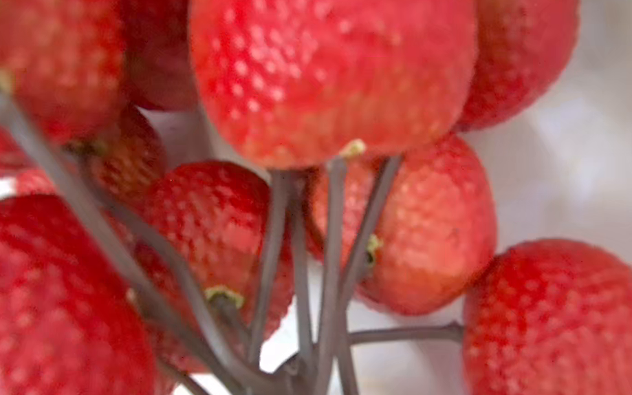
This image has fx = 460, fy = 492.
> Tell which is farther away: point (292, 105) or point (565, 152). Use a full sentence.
For point (292, 105) versus point (565, 152), the deeper object is point (565, 152).
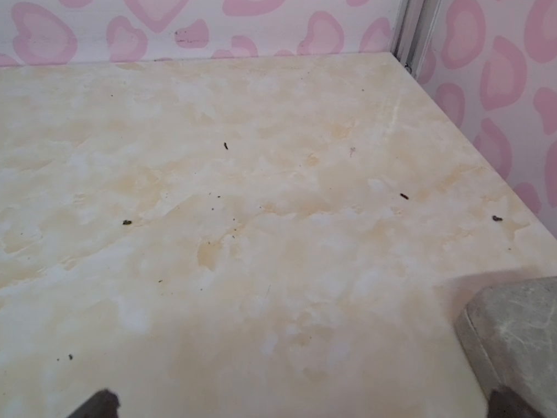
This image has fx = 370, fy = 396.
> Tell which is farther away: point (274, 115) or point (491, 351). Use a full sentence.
For point (274, 115) versus point (491, 351), the deeper object is point (274, 115).
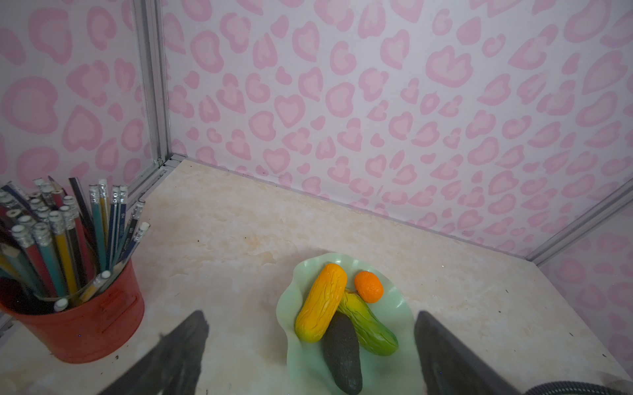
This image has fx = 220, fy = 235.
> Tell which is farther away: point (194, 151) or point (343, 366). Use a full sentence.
For point (194, 151) versus point (343, 366), the deeper object is point (194, 151).
